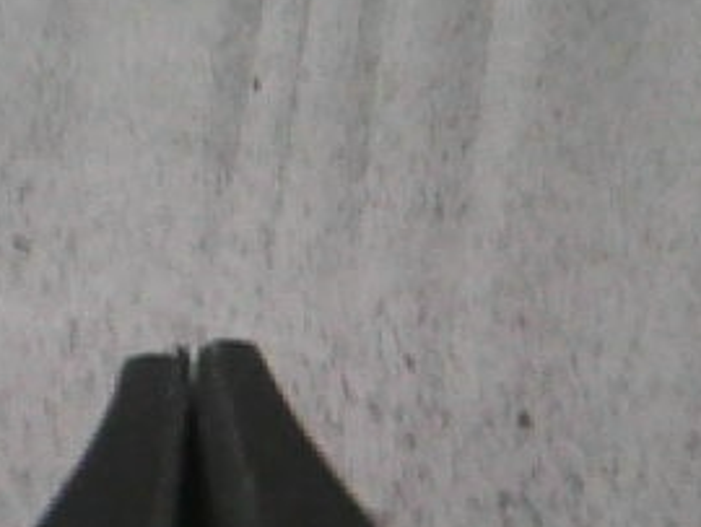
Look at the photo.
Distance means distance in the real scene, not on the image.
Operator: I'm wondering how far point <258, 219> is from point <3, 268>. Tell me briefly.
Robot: Just about 3 inches.
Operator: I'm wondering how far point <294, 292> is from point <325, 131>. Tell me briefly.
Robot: Just about 4 inches.
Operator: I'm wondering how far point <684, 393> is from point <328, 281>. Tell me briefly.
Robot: Just about 3 inches.
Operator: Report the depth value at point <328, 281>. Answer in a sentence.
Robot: Its depth is about 12 inches.
